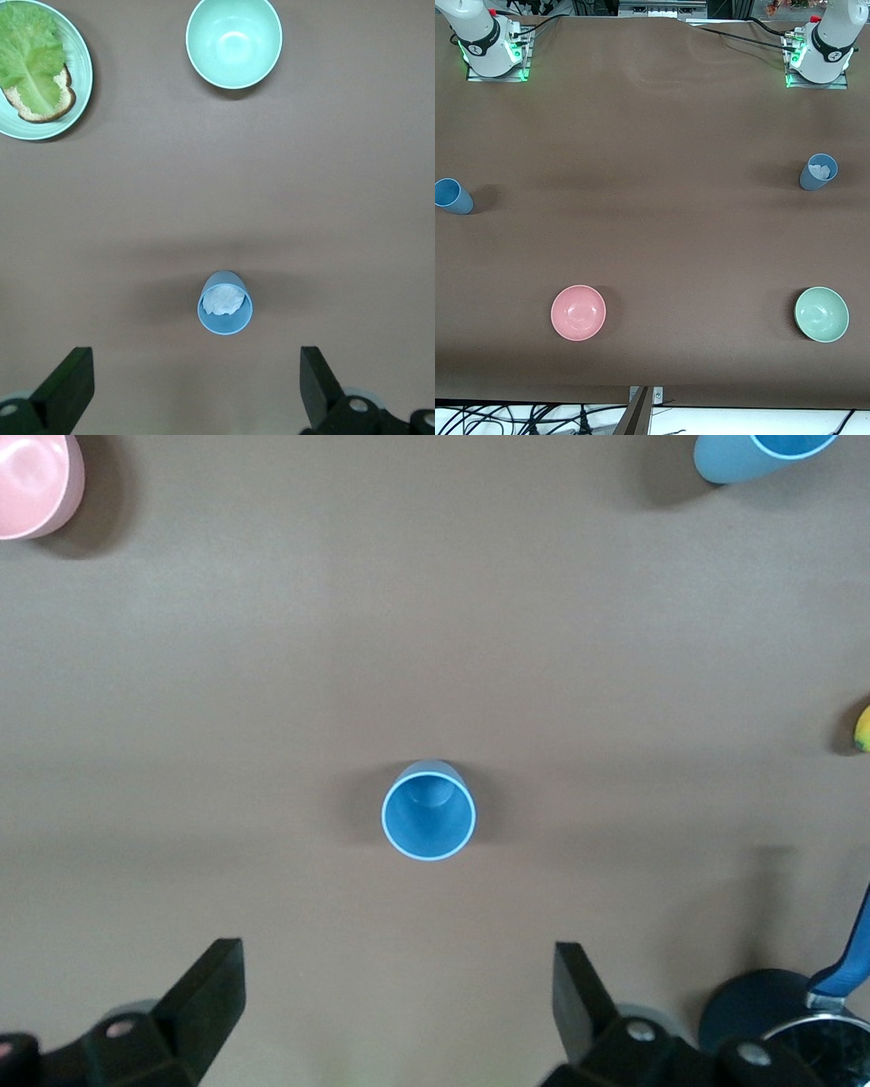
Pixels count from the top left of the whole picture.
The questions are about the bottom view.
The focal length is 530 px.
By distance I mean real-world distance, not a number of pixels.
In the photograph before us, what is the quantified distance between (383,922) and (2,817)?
421 mm

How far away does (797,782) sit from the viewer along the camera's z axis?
542 millimetres

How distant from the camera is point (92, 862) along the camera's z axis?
56.4cm

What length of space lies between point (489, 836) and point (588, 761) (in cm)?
12.9

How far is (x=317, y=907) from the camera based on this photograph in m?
0.577

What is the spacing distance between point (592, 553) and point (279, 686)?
1.069ft

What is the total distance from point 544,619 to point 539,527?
0.082 m

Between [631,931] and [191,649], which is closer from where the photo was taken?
[191,649]

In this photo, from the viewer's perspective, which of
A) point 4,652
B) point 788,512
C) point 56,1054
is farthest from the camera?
point 4,652

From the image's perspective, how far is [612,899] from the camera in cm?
57.4

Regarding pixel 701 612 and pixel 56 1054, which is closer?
pixel 56 1054

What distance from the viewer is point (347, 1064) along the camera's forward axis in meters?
0.625

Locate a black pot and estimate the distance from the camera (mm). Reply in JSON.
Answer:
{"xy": [756, 1012], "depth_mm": 543}

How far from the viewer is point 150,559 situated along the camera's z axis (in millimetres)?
492

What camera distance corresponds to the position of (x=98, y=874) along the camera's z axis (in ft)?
1.863

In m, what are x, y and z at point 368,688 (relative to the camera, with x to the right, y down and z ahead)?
(-0.068, -0.074, 0.520)

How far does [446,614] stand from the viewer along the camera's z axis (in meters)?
0.503

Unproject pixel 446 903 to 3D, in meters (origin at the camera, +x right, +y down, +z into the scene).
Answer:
(0.009, 0.154, 0.575)
